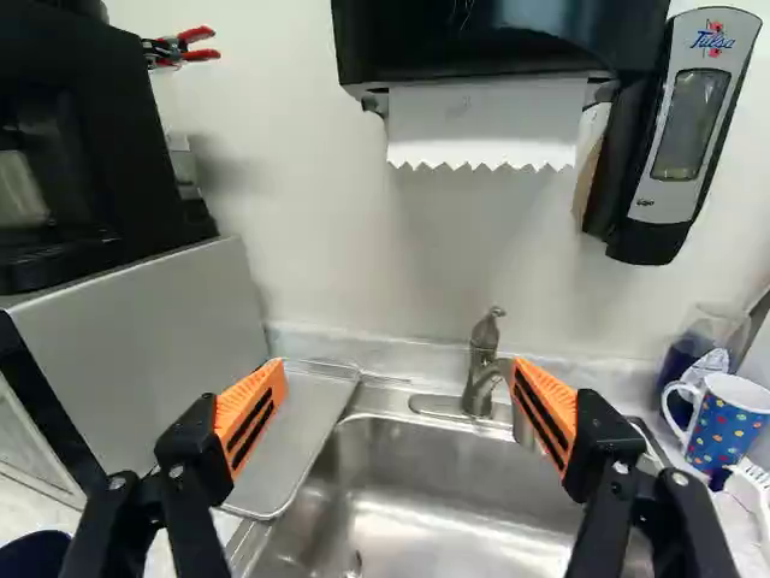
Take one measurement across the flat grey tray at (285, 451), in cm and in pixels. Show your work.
Actual size ~ 29.9 cm
Edges: (255, 520), (320, 375)
Size in the image = sqrt((320 - 255)**2 + (520 - 375)**2) = 159 px
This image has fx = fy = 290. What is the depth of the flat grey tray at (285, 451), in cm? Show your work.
Distance = focal length * actual size / size in the image = 290 * 29.9 / 159 = 54.5 cm
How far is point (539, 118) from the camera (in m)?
0.291
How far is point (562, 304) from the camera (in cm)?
55.1
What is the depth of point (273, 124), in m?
0.528
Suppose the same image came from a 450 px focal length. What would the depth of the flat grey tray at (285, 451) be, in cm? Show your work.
Distance = focal length * actual size / size in the image = 450 * 29.9 / 159 = 84.6 cm
